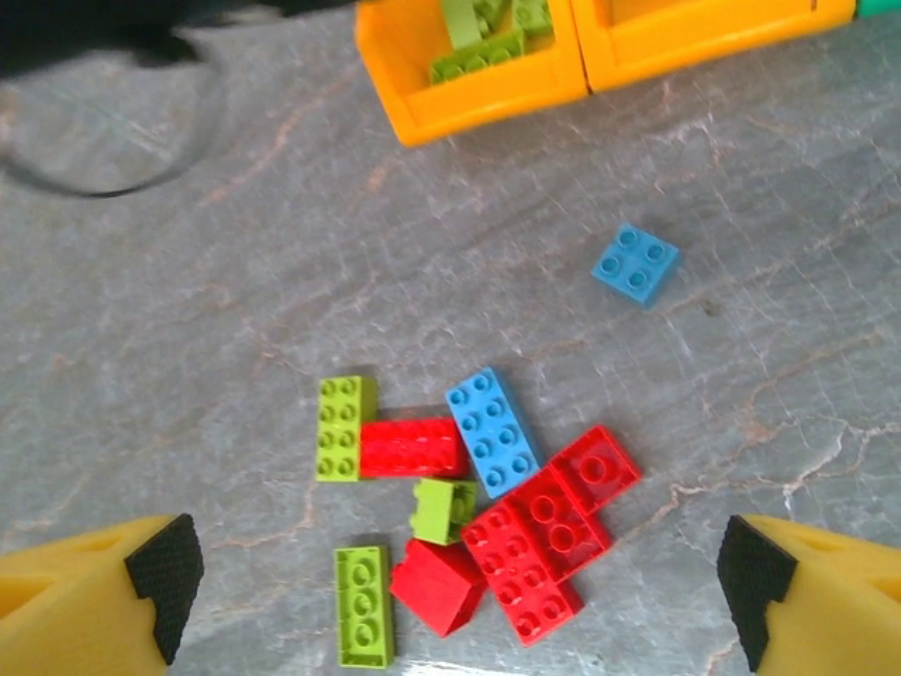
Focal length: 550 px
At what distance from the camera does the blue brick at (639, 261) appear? Roughly 27.7 centimetres.
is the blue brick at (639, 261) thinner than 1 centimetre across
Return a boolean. False
